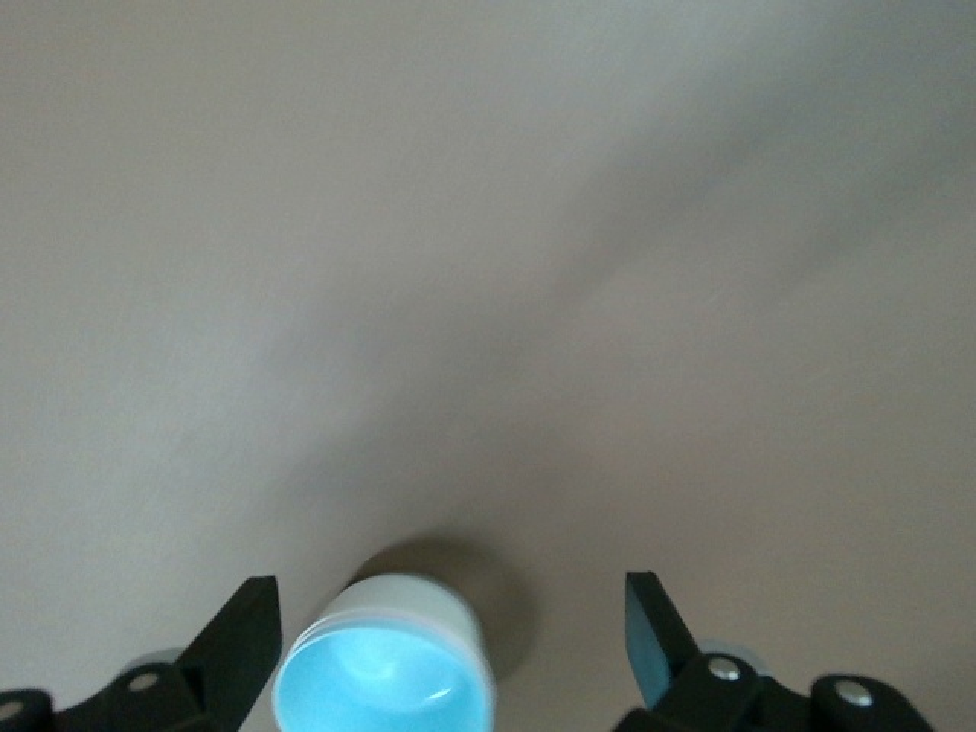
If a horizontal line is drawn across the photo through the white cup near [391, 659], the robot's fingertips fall above it.
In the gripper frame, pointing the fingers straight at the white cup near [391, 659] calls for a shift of 4.5 centimeters to the left and 12.6 centimeters down.
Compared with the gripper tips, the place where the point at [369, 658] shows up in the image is lower.
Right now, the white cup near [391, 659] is 20.7 centimeters from the gripper tips.
